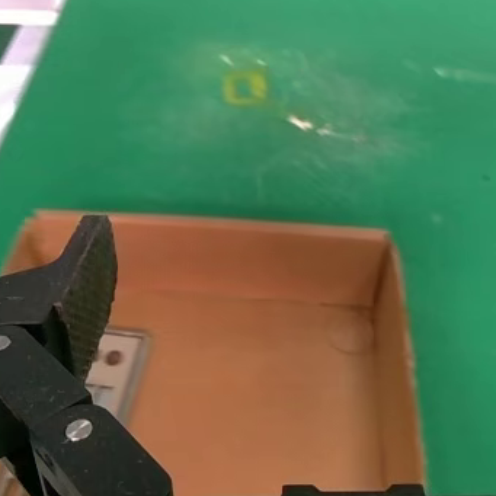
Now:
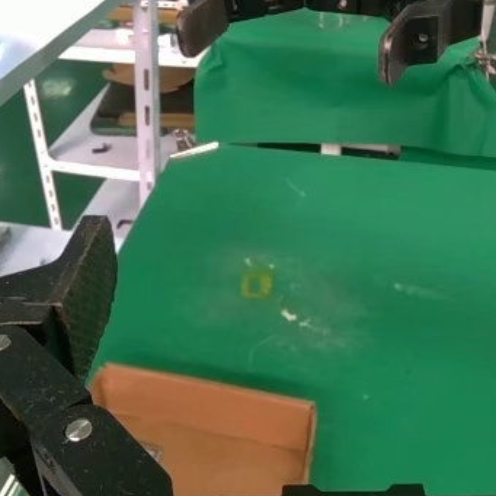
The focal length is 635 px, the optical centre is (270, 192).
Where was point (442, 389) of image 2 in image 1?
out of view
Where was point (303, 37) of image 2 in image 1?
out of view
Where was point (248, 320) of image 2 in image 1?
[244, 135]
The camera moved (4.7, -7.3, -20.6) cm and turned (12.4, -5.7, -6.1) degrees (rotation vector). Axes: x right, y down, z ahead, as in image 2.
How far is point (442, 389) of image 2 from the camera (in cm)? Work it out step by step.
Match in image 1: out of view, so can't triangulate
Depth ≈ 58.5 cm
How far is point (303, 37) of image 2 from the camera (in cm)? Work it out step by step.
Match in image 1: out of view, so can't triangulate
Depth ≈ 146.5 cm
